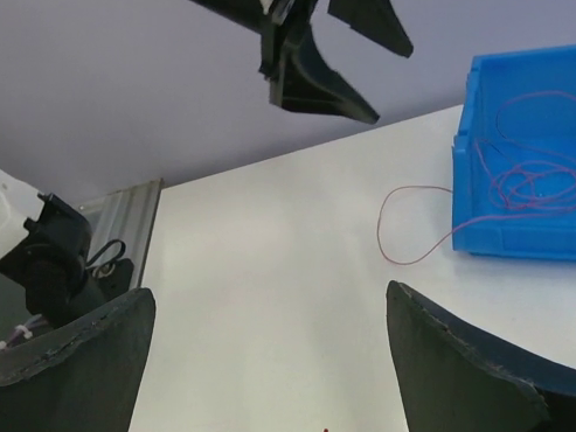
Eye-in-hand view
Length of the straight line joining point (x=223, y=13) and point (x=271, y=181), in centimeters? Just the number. 33.5
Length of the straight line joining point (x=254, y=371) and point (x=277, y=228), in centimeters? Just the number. 20.1
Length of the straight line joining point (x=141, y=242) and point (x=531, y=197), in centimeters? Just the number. 47.5
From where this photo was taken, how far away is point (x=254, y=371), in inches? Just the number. 16.2
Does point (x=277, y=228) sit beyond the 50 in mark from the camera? no
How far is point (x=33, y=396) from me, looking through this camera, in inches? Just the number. 3.0
